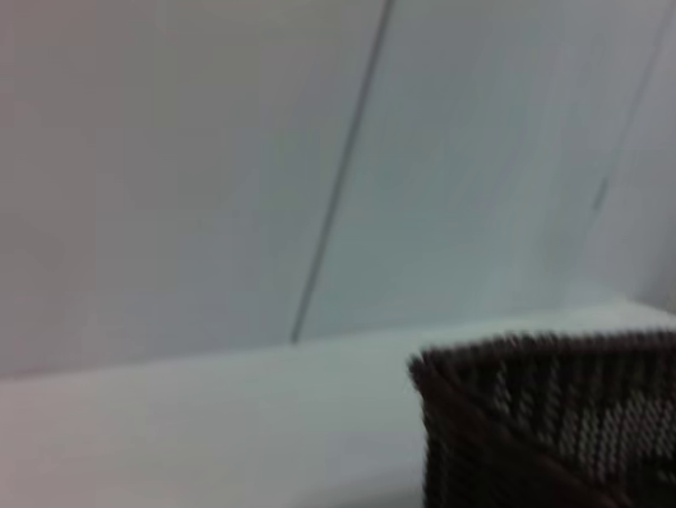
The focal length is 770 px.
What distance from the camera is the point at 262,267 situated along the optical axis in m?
0.59

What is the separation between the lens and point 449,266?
0.72m

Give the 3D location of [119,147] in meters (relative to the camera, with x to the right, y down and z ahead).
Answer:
(-0.135, -0.066, 0.481)

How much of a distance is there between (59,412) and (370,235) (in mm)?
278

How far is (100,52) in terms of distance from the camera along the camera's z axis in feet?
1.48

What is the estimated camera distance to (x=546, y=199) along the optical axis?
0.77m

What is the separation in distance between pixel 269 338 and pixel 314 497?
0.18 meters

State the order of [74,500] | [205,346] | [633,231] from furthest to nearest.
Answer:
[633,231], [205,346], [74,500]

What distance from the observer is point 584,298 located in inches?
35.01

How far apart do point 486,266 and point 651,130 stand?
0.24 metres

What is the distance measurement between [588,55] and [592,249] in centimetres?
23.2

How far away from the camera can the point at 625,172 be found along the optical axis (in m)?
0.83

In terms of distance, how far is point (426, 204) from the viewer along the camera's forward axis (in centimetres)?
66.5

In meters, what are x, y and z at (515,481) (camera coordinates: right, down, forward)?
(0.079, 0.102, 0.346)

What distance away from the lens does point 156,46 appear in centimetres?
47.0

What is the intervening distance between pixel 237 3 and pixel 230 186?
4.77 inches

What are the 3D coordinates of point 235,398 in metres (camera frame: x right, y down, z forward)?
(-0.074, 0.104, 0.554)

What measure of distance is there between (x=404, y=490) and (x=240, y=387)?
0.480 ft

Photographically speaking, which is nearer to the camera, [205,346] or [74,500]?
[74,500]

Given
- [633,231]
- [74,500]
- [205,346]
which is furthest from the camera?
[633,231]

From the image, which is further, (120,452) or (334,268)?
(334,268)

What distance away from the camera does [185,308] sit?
1.835ft
